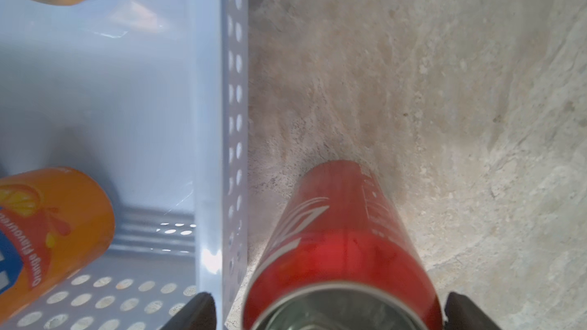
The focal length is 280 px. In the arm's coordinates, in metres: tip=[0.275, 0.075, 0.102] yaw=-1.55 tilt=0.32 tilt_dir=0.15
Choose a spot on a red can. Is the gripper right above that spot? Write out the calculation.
Red can: pixel (342, 286)
Spot straight below the gripper: (330, 306)
Error right in the image ≈ 0.003 m
Error up in the image ≈ 0.020 m
Image right, in the arm's axes = (cos(yaw), sin(yaw)) = (cos(-1.55), sin(-1.55)) = (0.021, -1.000)
Image up, in the arm's axes = (-sin(yaw), cos(yaw)) = (1.000, 0.021)
Move = error right · image right + error up · image up = 0.003 · (0.021, -1.000) + 0.020 · (1.000, 0.021) = (0.020, -0.003) m
Target = tip + move = (0.275, 0.075) + (0.020, -0.003) = (0.295, 0.072) m
Distance to move = √(0.020² + (-0.003)²) = 0.02022 m
Lined up (within 0.02 m)? 0.02022 ≥ 0.02, so no
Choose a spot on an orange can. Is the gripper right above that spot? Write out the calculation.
Orange can: pixel (29, 224)
Spot straight below the gripper: (330, 306)
Error right in the image ≈ -0.153 m
Error up in the image ≈ 0.007 m
Image right, in the arm's axes = (cos(yaw), sin(yaw)) = (cos(-1.55), sin(-1.55)) = (0.021, -1.000)
Image up, in the arm's axes = (-sin(yaw), cos(yaw)) = (1.000, 0.021)
Move = error right · image right + error up · image up = -0.153 · (0.021, -1.000) + 0.007 · (1.000, 0.021) = (0.004, 0.153) m
Target = tip + move = (0.275, 0.075) + (0.004, 0.153) = (0.279, 0.228) m
Distance to move = √(0.004² + 0.153²) = 0.153 m
Lined up (within 0.02 m)? 0.153 ≥ 0.02, so no
